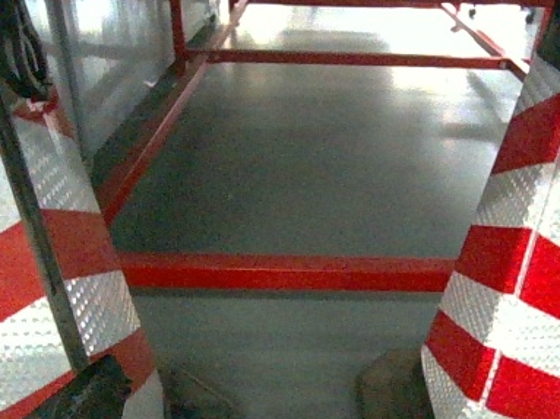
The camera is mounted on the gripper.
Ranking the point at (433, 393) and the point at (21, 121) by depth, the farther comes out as the point at (433, 393).
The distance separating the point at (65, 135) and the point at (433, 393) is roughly 19 inches.
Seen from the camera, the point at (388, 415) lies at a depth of 30 inches.
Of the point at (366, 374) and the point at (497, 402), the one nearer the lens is the point at (497, 402).
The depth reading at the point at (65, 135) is 20 inches.
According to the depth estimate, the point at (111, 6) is 58 inches from the camera.
